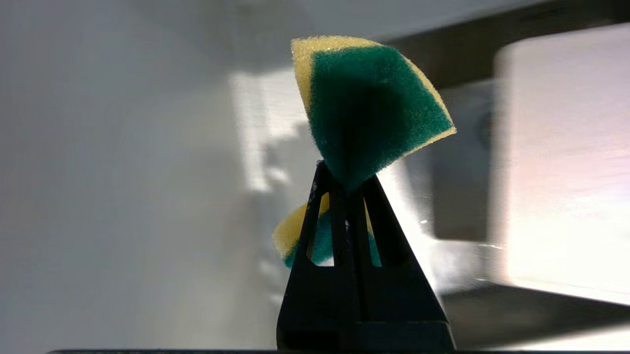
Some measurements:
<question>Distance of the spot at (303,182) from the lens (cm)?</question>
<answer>42.1 cm.</answer>
